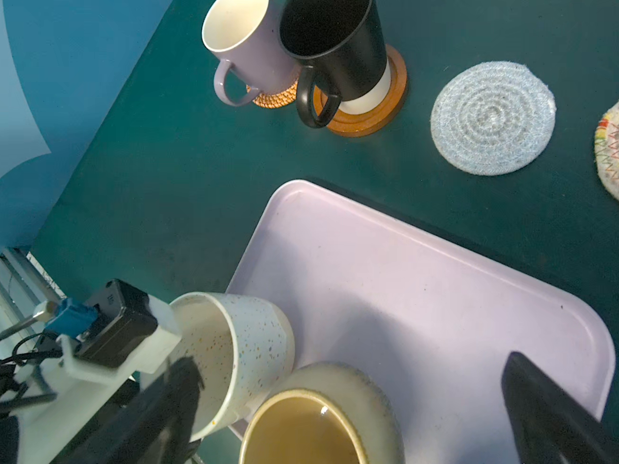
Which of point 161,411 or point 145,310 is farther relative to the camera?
point 145,310

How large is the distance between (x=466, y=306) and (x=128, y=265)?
412 mm

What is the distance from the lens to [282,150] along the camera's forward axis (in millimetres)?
377

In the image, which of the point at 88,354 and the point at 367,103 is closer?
the point at 88,354

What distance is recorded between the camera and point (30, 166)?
0.549m

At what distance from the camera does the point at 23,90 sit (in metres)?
0.500

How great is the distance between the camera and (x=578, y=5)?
252mm

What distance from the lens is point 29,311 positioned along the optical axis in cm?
51.3

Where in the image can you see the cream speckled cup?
[231, 361]

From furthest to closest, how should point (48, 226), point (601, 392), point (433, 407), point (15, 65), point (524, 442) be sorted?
point (48, 226) → point (15, 65) → point (433, 407) → point (601, 392) → point (524, 442)

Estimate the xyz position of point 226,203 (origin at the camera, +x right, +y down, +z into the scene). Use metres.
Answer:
(-0.097, -0.035, 0.397)

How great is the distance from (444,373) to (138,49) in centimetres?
66.5

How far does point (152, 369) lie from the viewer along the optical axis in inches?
9.24

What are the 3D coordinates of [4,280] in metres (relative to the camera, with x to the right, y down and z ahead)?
(-0.472, 0.067, 0.565)

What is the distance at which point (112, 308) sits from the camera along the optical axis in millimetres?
200

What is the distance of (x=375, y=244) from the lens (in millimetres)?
297

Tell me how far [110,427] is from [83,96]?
628 mm

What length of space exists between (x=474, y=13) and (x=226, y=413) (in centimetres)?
40.4
